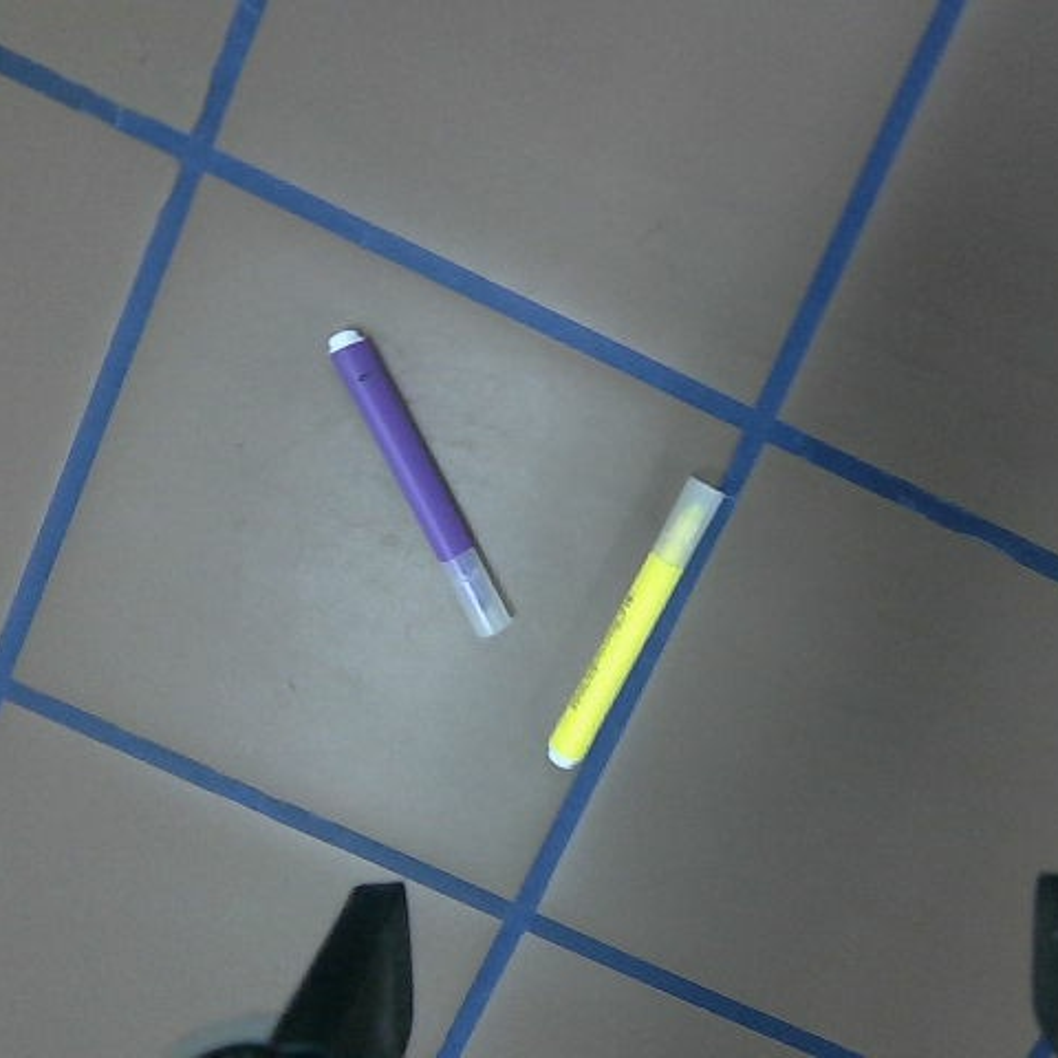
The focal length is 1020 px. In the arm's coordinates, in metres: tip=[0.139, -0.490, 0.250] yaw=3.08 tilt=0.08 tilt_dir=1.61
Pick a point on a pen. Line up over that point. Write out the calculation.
Pen: pixel (358, 364)
Spot straight below the gripper: (662, 558)
Offset right in the image ≈ -0.117 m
Offset up in the image ≈ 0.078 m
Image right, in the arm's axes = (cos(yaw), sin(yaw)) = (cos(3.08), sin(3.08)) = (-0.998, 0.062)
Image up, in the arm's axes = (-sin(yaw), cos(yaw)) = (-0.062, -0.998)
Move = offset right × image right + offset up × image up = -0.117 × (-0.998, 0.062) + 0.078 × (-0.062, -0.998) = (0.112, -0.085) m
Goal = tip + move = (0.139, -0.490) + (0.112, -0.085) = (0.251, -0.575) m
Distance to move = √(0.112² + (-0.085)²) = 0.141 m
Lined up before the move (within 0.02 m)? 0.141 ≥ 0.02, so no
